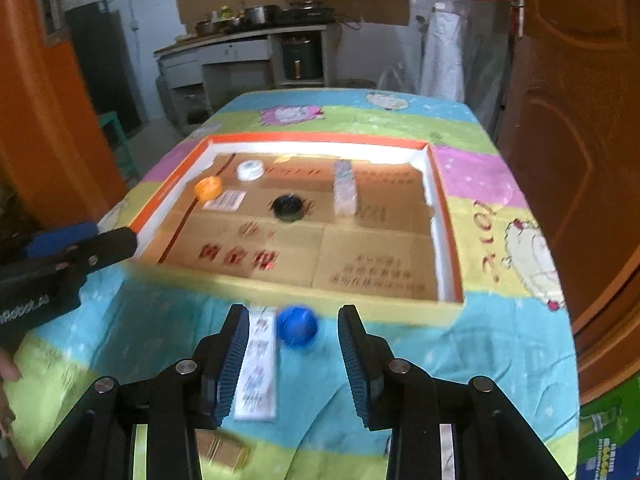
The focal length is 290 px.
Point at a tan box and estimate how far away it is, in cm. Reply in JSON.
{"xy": [222, 450], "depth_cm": 12.7}
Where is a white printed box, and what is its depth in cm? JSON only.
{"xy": [257, 376], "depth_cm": 16.7}
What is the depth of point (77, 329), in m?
0.206
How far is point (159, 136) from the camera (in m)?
2.169
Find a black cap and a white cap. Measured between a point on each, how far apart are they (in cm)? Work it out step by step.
Black cap: at (287, 206), depth: about 26.9 cm
White cap: at (249, 170), depth: about 32.4 cm
Difference in the image plane: about 6.6 cm
Depth difference = 32.4 - 26.9 = 5.5 cm
Distance = sqrt(difference in the image plane^2 + depth difference^2) = sqrt(6.6^2 + 5.5^2) = 8.6 cm
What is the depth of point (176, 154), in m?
0.418
